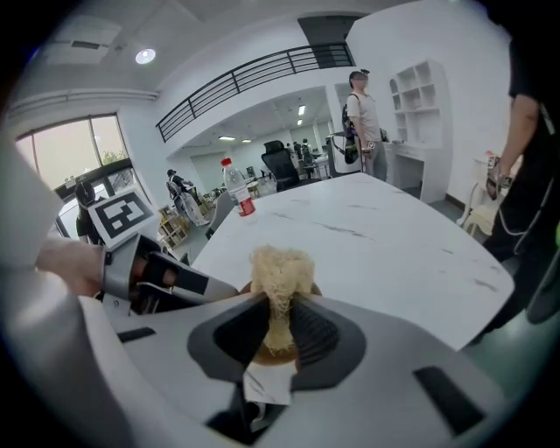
Can you see the clamped fibres? True or false?

true

